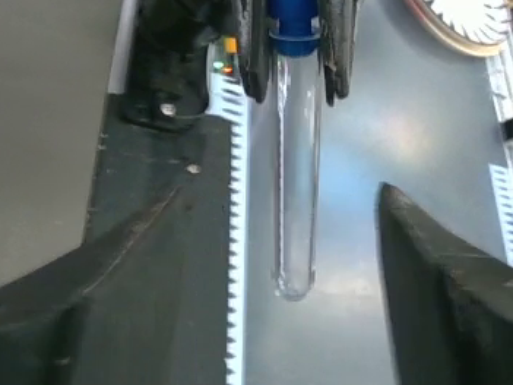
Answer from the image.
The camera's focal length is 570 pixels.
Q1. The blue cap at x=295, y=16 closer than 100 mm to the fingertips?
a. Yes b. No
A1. a

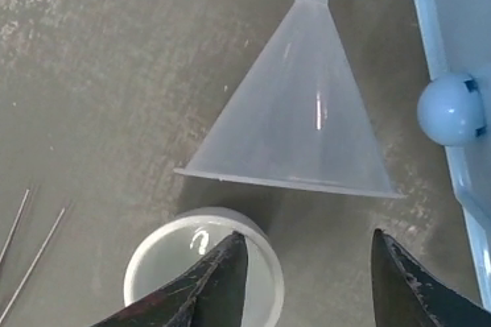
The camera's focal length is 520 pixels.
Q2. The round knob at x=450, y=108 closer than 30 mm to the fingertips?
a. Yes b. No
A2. b

